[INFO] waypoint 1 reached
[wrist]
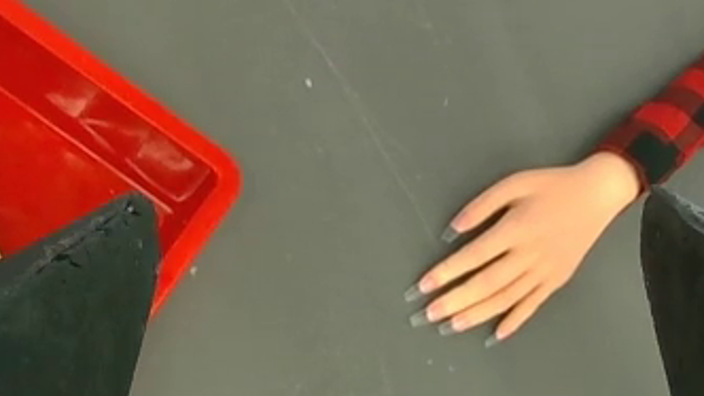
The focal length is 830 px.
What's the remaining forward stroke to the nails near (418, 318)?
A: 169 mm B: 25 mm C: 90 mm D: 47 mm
A

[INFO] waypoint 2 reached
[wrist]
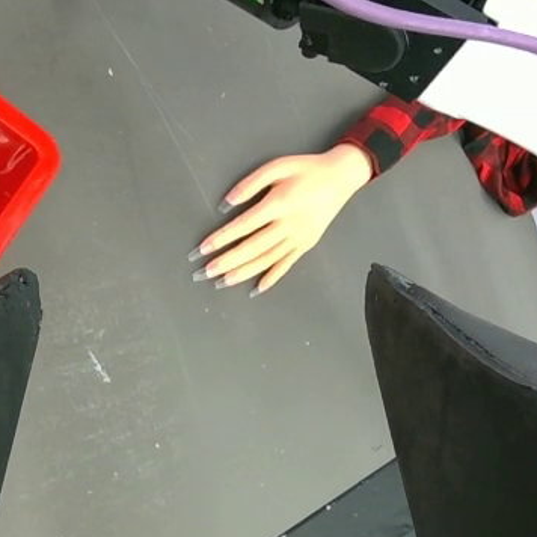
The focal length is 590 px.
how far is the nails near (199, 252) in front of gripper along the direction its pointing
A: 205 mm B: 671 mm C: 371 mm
A

